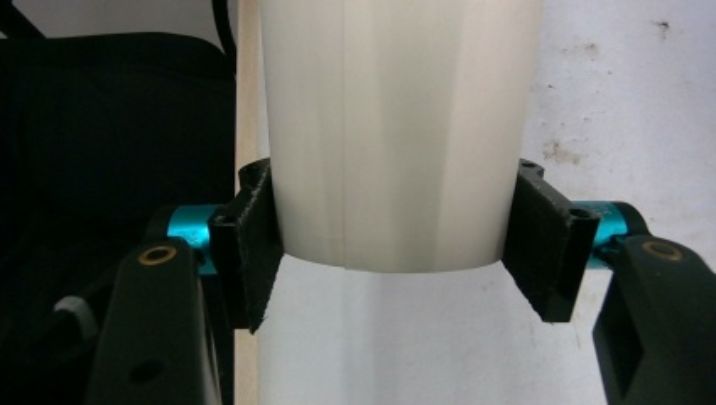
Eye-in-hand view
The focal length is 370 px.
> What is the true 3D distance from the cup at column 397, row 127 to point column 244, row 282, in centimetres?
approximately 4.3 centimetres
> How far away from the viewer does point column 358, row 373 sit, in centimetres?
approximately 18.7 centimetres
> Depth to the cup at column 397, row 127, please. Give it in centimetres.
approximately 7.1 centimetres
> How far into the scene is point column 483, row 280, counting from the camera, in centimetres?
approximately 19.7 centimetres
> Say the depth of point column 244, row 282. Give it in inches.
approximately 2.9 inches
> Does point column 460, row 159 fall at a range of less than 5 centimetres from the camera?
no
